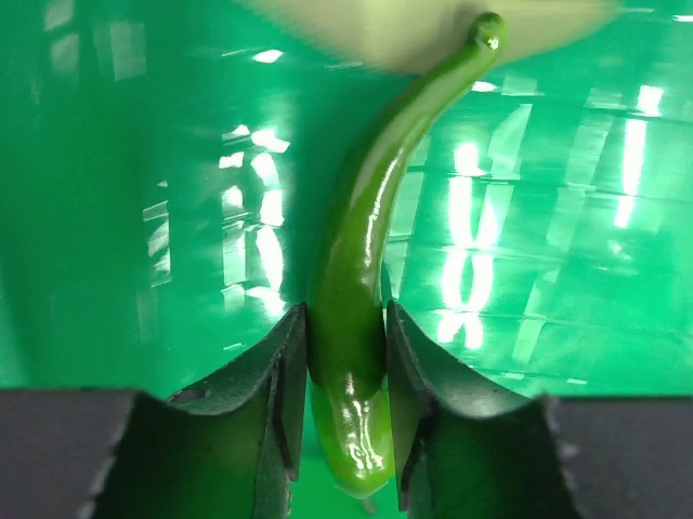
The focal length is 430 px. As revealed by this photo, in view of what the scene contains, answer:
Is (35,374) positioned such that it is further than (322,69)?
Yes

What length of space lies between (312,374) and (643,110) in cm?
12.9

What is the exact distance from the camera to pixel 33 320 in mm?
158

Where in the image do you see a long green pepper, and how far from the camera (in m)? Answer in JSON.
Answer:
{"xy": [357, 314], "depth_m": 0.124}

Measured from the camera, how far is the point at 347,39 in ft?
0.40

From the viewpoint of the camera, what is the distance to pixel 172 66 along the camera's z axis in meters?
0.12

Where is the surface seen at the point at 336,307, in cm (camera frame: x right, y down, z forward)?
(-0.5, 1.3, 12.3)

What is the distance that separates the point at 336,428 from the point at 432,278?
61mm

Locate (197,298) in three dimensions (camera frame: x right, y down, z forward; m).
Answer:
(-0.057, 0.014, 0.155)

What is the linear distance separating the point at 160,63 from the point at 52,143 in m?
0.04

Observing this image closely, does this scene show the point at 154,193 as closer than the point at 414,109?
No

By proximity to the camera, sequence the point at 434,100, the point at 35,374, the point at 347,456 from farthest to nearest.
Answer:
1. the point at 35,374
2. the point at 347,456
3. the point at 434,100

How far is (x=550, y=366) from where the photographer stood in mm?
171

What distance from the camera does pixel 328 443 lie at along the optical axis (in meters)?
0.14

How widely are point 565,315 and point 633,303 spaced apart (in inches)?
1.01

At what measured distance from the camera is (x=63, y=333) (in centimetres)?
16.0

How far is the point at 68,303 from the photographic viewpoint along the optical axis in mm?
155

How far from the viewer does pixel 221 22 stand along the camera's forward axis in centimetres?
11.9
